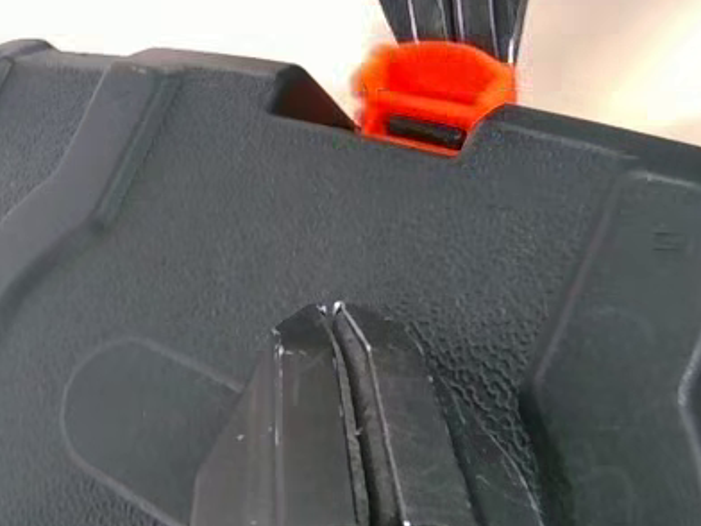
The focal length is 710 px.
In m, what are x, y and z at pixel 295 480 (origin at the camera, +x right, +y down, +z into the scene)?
(-0.005, 0.019, 0.060)

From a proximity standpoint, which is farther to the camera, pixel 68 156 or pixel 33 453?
pixel 68 156

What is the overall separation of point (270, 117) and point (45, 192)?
0.169 ft

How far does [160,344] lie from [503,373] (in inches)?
2.19

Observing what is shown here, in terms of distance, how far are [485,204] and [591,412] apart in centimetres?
3.4

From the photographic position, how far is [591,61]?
172mm

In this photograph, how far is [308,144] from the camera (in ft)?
0.412

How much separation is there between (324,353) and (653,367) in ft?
0.146

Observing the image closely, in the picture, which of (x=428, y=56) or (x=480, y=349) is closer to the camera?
(x=480, y=349)

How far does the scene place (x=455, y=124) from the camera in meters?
0.131

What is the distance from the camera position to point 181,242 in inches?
4.91

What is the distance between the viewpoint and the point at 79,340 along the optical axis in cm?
12.3

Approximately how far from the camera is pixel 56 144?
0.486 ft

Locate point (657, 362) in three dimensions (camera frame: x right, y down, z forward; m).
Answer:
(0.039, 0.013, 0.095)

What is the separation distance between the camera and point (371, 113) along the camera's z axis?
13.8 cm

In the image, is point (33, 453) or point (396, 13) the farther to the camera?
point (396, 13)

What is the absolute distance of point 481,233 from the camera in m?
0.109

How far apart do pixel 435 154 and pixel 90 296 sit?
0.066 metres

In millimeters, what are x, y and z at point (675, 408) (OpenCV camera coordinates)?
(41, 18, 93)

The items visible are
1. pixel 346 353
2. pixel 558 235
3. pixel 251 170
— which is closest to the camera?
pixel 346 353

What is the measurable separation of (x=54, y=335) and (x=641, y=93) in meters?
0.134

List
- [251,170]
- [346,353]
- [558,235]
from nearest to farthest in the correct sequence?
[346,353], [558,235], [251,170]

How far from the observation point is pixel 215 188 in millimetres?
127
